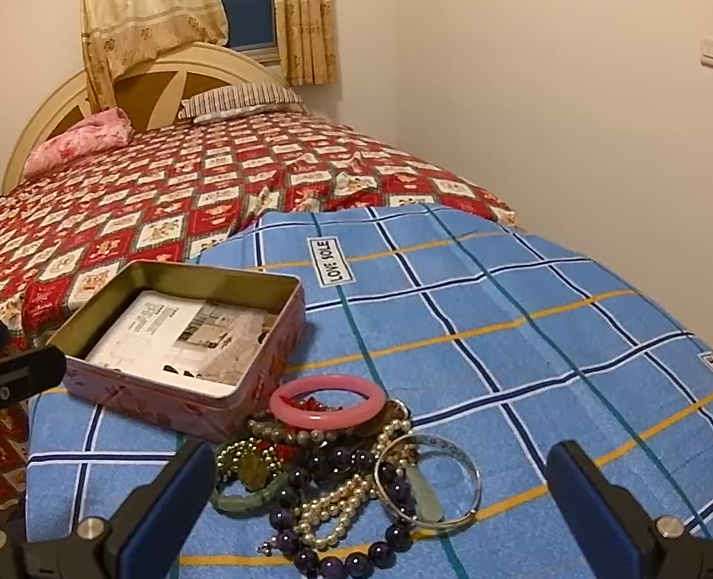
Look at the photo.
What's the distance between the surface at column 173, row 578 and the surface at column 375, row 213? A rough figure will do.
around 47 centimeters
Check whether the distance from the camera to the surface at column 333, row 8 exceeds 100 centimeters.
yes
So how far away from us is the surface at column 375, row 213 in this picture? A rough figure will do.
around 53 centimeters
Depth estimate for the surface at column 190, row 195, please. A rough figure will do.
around 70 centimeters
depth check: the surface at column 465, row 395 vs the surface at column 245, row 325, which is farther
the surface at column 245, row 325
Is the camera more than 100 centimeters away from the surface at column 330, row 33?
yes
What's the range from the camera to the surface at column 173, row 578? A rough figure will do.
around 16 centimeters
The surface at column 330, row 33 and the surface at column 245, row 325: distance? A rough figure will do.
around 231 centimeters
